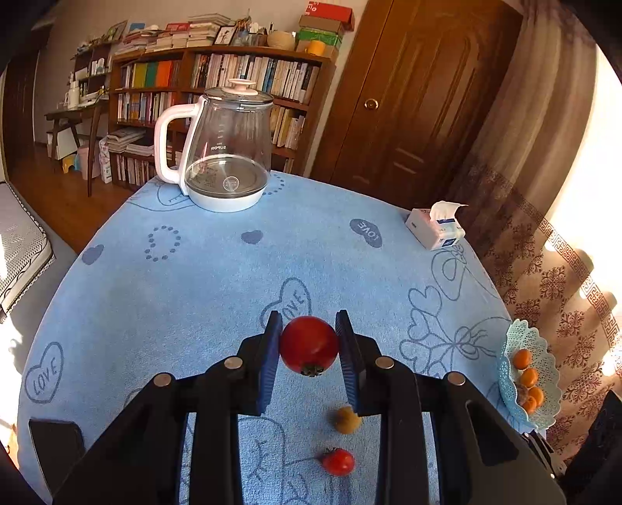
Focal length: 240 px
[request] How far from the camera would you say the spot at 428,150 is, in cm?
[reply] It's about 115.1cm away.
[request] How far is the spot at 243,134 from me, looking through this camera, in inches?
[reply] It's 12.4in away.
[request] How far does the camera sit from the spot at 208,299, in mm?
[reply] 249mm or so.
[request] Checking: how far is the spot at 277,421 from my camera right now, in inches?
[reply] Roughly 7.1in from the viewpoint.
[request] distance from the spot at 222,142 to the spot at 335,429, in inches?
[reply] Approximately 15.3in.
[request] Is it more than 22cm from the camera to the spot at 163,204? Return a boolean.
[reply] true
